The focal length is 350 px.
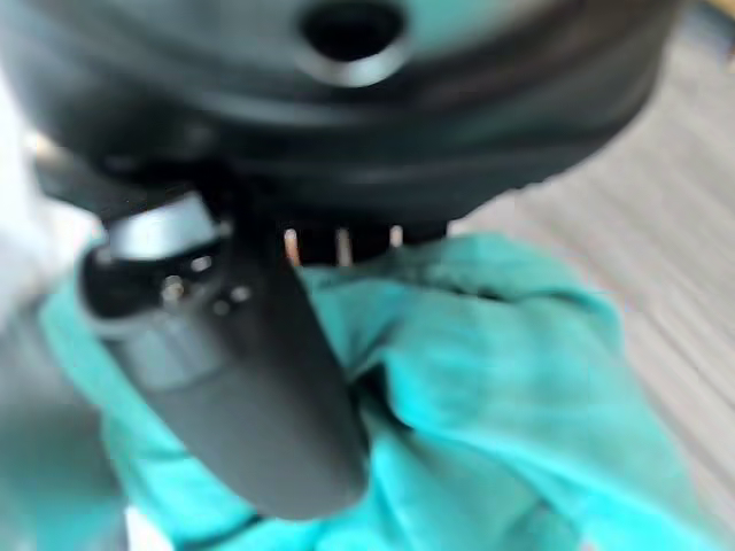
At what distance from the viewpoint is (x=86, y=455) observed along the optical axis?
13.3cm

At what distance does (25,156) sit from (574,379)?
285 millimetres

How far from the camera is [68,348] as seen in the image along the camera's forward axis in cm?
8.7

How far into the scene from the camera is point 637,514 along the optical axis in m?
0.07

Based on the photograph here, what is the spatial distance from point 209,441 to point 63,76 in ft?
0.19

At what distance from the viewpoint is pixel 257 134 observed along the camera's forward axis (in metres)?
0.05

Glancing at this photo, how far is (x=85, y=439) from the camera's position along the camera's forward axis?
134 millimetres

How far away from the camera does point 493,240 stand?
101mm

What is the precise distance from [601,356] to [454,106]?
70 millimetres

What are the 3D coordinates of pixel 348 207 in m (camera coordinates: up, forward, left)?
(0.014, 0.061, 0.003)

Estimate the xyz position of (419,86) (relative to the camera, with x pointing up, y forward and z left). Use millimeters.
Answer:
(26, 44, -7)

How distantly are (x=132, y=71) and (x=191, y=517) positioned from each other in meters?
0.10

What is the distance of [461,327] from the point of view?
8.2 cm

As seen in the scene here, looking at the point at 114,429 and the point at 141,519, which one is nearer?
the point at 114,429

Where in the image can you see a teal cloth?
(505, 392)

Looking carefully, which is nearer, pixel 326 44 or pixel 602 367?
pixel 326 44

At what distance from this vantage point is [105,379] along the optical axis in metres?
0.09

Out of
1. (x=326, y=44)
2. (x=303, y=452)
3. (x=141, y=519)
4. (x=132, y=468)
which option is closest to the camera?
(x=326, y=44)
